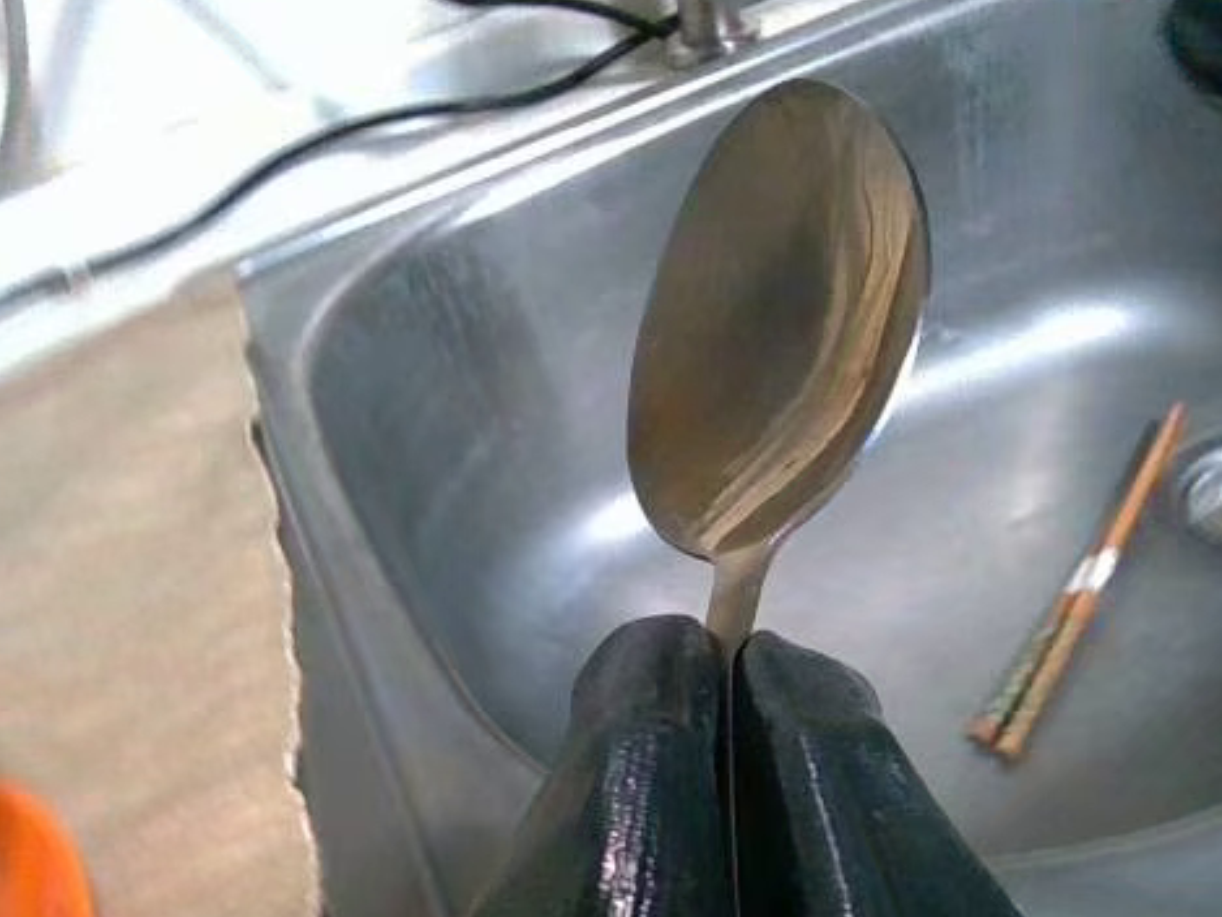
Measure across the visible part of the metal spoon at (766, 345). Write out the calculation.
Actual size ≈ 5.5 cm
Endpoints: (675, 545), (872, 113)
Apparent size = √((872 − 675)² + (545 − 113)²) = 475 px
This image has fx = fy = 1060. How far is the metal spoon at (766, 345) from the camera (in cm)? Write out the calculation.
Distance from the camera = focal length × actual size ÷ apparent size = 1060 × 5.5 ÷ 475 = 12.3 cm
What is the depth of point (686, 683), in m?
0.093
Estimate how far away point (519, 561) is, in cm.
45.7
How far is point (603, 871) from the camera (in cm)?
6.3
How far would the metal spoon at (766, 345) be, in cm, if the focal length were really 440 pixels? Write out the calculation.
Distance from the camera = focal length × actual size ÷ apparent size = 440 × 5.5 ÷ 475 = 5.1 cm
